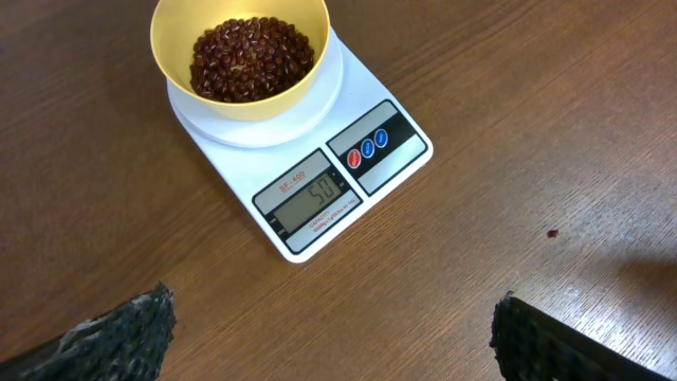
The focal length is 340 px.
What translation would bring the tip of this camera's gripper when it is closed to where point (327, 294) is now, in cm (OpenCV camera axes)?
(-0.8, 4.6, 17.0)

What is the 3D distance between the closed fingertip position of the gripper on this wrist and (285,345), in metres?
0.182

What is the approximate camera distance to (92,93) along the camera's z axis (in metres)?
0.305

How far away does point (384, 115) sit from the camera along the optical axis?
0.943 ft

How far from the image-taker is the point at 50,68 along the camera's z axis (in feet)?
1.018

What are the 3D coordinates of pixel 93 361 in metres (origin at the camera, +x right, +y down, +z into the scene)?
(-0.047, 0.033, 0.065)

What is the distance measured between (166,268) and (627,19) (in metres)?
0.506

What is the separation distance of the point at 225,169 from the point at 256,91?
6.4cm

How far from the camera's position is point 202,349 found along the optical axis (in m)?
0.250

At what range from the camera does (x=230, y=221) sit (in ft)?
0.911

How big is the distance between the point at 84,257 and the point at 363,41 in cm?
30.4

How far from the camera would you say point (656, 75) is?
1.108 feet

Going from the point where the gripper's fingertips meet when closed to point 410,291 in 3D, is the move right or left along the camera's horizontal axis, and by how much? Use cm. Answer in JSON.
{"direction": "right", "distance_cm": 5.7}

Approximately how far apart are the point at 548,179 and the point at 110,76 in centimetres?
40.5

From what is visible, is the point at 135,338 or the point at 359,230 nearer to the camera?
the point at 135,338

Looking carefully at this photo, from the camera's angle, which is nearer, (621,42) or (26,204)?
(26,204)

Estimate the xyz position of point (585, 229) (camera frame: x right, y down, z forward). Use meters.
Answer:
(0.211, 0.032, 0.290)

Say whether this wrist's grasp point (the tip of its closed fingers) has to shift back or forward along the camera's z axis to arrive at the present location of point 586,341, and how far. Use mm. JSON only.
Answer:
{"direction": "back", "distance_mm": 27}

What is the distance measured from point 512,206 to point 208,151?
0.839 ft

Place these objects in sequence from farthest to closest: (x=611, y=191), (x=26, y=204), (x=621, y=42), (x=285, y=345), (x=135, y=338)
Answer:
(x=621, y=42) > (x=611, y=191) > (x=26, y=204) > (x=285, y=345) > (x=135, y=338)

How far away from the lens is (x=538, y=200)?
0.296 metres

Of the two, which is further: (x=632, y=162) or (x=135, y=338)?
(x=632, y=162)

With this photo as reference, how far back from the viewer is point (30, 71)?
308mm

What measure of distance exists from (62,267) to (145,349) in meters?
0.246

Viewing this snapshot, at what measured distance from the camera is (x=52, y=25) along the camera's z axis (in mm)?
323

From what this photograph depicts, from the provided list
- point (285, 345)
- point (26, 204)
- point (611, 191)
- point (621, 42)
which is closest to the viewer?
point (285, 345)

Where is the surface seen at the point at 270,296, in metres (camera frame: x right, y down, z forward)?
(-0.053, 0.081, 0.263)
